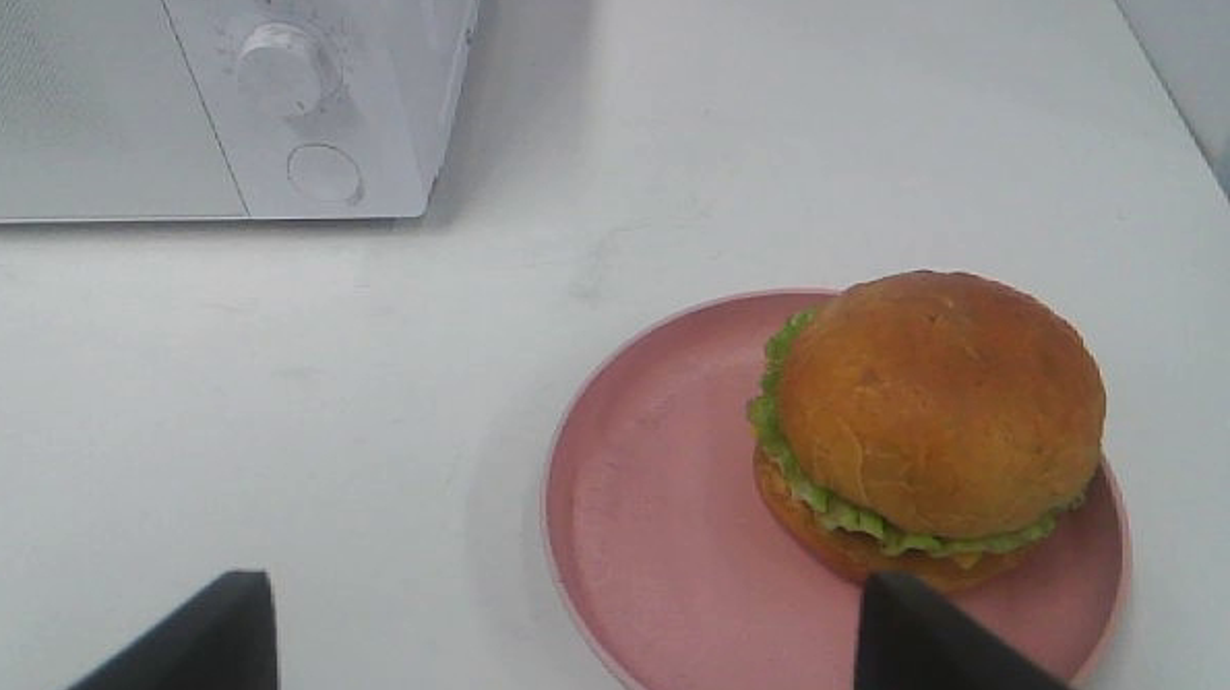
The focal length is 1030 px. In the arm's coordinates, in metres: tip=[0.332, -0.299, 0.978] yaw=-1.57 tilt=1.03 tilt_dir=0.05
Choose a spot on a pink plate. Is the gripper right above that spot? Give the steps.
Pink plate: at (664, 538)
Spot straight below the gripper: below the picture
Offset right in the picture ≈ 0.025 m
Offset up in the picture ≈ 0.149 m
Picture right, in the arm's axes = (cos(yaw), sin(yaw)) = (cos(-1.57), sin(-1.57)) = (0.001, -1.000)
Picture up, in the arm's axes = (-sin(yaw), cos(yaw)) = (1.000, 0.001)
Move = offset right * picture right + offset up * picture up = 0.025 * (0.001, -1.000) + 0.149 * (1.000, 0.001) = (0.149, -0.025) m
Target = tip + move = (0.332, -0.299) + (0.149, -0.025) = (0.481, -0.324) m
Distance to move = sqrt(0.149^2 + (-0.025)^2) = 0.151 m
Lined up (within 0.02 m)? 0.151 >= 0.02, so no
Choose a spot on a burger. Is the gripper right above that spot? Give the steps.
Burger: at (935, 424)
Spot straight below the gripper: below the picture
Offset right in the picture ≈ 0.106 m
Offset up in the picture ≈ 0.135 m
Picture right, in the arm's axes = (cos(yaw), sin(yaw)) = (cos(-1.57), sin(-1.57)) = (0.001, -1.000)
Picture up, in the arm's axes = (-sin(yaw), cos(yaw)) = (1.000, 0.001)
Move = offset right * picture right + offset up * picture up = 0.106 * (0.001, -1.000) + 0.135 * (1.000, 0.001) = (0.135, -0.106) m
Target = tip + move = (0.332, -0.299) + (0.135, -0.106) = (0.467, -0.405) m
Distance to move = sqrt(0.135^2 + (-0.106)^2) = 0.172 m
Lined up (within 0.02 m)? 0.172 >= 0.02, so no
